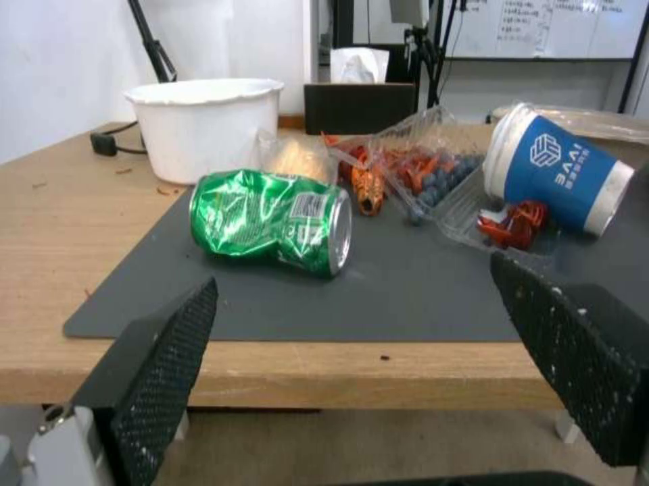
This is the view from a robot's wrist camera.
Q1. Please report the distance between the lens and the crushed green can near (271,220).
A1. 0.289 m

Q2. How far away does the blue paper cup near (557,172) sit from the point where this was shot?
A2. 0.330 m

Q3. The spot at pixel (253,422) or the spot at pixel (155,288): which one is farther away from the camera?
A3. the spot at pixel (253,422)

